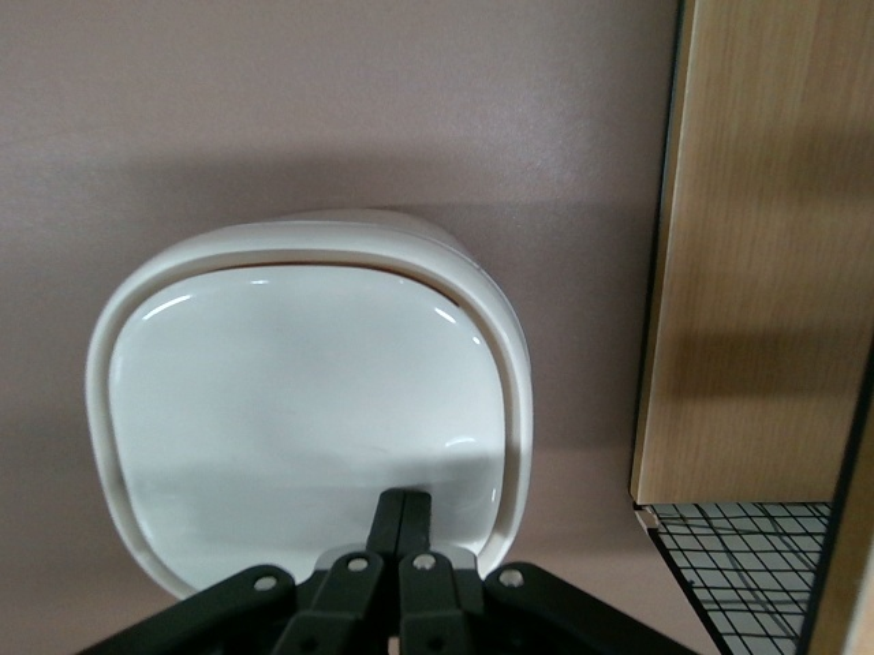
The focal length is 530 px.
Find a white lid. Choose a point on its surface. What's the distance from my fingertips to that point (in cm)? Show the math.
Where the fingertips would meet: at (410, 509), depth ≈ 15.5 cm
White lid: at (292, 369), depth ≈ 14.5 cm
Forward = object depth - fingertip depth = 14.5 - 15.5 = -1.0 cm
Right of the fingertips ≈ -3.2 cm
Down from the fingertips ≈ -4.2 cm
Distance = √(forward² + right² + down²) = √((-1.0)² + (-3.2)² + (-4.2)²) = 5.4 cm
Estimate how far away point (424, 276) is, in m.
0.14
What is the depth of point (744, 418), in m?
0.29
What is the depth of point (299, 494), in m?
0.16
